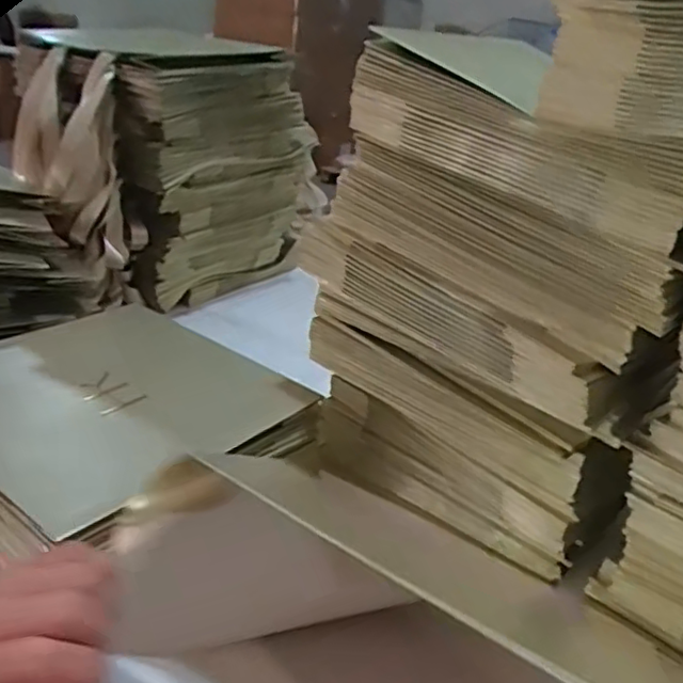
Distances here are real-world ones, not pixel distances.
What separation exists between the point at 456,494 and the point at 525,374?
0.20m

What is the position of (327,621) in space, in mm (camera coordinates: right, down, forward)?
(-9, 184, 444)

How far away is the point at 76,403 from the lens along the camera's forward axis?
2.085 feet

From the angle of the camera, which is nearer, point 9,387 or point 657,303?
point 657,303

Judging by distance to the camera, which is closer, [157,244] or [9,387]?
[9,387]

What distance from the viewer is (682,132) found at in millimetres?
444

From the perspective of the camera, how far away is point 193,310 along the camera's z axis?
1.12 meters

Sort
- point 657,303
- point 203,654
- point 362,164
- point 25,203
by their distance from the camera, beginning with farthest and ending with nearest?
point 25,203, point 362,164, point 657,303, point 203,654

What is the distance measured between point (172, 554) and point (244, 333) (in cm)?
73.3

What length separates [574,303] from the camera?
0.51 metres

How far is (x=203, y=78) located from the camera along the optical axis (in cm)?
97.3

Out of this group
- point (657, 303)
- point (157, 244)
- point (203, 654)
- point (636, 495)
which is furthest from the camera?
point (157, 244)

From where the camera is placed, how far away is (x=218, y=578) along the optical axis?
0.40 m

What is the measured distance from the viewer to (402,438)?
2.265ft

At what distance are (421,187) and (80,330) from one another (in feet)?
1.32

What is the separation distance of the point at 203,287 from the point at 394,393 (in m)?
0.57

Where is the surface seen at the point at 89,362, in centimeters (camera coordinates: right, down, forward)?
(-25.4, 2.1, 68.3)

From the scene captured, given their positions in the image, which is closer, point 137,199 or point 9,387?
point 9,387

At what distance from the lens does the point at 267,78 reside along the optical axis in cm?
109.5

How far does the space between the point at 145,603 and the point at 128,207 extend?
827 mm

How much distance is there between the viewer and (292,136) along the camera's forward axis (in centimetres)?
117.4

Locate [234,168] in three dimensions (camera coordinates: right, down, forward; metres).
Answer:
(-0.171, -0.276, 1.079)

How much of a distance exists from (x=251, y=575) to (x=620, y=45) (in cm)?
41.7
